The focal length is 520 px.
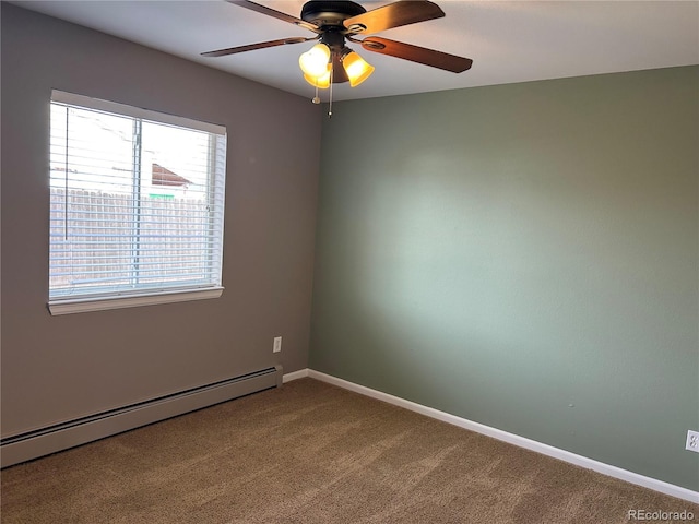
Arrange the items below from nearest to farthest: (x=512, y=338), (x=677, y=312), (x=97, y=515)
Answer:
(x=97, y=515) → (x=677, y=312) → (x=512, y=338)

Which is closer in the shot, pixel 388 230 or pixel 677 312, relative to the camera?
pixel 677 312

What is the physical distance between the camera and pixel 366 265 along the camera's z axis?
3963 millimetres

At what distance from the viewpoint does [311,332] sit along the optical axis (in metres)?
4.32

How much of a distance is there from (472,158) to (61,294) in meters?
2.56

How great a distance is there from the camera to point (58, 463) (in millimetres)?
2701

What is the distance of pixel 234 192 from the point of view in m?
3.57

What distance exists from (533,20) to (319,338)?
2850mm

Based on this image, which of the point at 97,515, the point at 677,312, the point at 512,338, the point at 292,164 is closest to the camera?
the point at 97,515

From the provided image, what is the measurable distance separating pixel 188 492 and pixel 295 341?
5.90 ft

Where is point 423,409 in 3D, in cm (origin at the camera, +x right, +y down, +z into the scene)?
(52, 105, 369)

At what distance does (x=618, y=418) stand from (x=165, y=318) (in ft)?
9.01

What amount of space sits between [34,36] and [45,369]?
1.68 meters

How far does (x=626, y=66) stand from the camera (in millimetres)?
2729

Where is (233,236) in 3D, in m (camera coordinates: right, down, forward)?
(-0.80, -0.18, 3.61)

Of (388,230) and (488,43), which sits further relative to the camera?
(388,230)

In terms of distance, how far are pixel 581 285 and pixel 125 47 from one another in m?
2.90

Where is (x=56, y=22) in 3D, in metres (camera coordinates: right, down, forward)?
(-1.46, -1.19, 2.60)

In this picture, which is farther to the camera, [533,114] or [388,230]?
[388,230]

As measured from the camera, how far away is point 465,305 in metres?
3.47

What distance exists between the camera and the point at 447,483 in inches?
108

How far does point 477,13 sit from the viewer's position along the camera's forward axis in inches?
84.1

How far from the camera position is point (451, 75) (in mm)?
3109
